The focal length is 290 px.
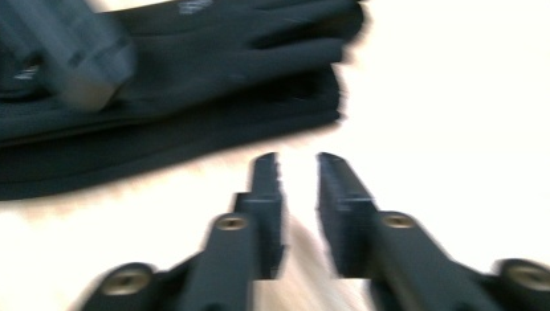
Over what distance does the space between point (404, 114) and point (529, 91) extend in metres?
0.076

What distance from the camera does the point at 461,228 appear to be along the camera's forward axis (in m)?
0.124

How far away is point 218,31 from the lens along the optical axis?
153 millimetres

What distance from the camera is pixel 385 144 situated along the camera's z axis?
144 millimetres

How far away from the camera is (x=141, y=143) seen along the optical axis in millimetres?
135

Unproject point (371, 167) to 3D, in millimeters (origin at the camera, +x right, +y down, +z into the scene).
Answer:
(46, 6, 138)

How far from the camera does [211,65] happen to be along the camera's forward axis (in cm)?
13.9

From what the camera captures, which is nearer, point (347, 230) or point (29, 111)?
point (347, 230)

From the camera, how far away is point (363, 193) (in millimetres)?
74

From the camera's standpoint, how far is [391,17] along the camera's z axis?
194 mm

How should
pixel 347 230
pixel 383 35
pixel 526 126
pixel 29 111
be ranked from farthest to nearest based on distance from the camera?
pixel 383 35
pixel 526 126
pixel 29 111
pixel 347 230

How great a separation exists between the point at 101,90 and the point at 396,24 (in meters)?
0.181

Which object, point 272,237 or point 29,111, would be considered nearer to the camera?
point 272,237

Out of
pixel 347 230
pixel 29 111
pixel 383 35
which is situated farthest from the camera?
pixel 383 35

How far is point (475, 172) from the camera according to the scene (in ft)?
0.450

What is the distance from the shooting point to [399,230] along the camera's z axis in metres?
0.065

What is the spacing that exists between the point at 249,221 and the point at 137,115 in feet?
0.285

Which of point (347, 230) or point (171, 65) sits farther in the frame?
point (171, 65)

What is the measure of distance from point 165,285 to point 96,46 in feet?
0.286

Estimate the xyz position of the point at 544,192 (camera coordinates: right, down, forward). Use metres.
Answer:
(0.123, 0.017, 0.132)

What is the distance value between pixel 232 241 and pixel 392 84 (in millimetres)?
142

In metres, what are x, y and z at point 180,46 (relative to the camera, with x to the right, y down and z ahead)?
(-0.047, -0.055, 0.144)

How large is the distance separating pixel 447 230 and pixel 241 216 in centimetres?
10.0
